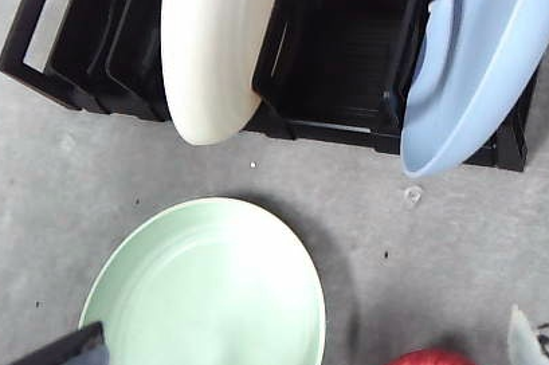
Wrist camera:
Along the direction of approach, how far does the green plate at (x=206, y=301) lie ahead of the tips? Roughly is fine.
28 cm or so.
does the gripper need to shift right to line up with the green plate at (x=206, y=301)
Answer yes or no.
no
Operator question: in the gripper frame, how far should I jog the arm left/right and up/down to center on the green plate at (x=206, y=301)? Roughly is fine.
The gripper should go 8 cm left and 14 cm down.
